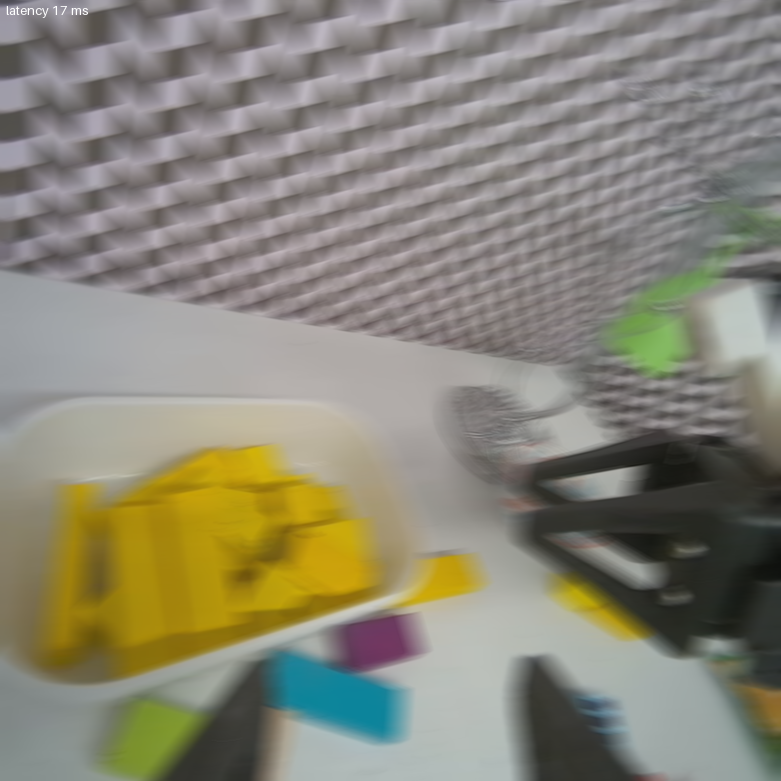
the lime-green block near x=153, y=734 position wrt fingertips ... left: 11.6 centimetres; down: 15.5 centimetres; forward: 7.2 centimetres
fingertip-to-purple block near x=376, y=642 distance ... 24.7 centimetres
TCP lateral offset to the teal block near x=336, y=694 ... left: 2.4 centimetres
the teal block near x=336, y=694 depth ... 28.3 centimetres
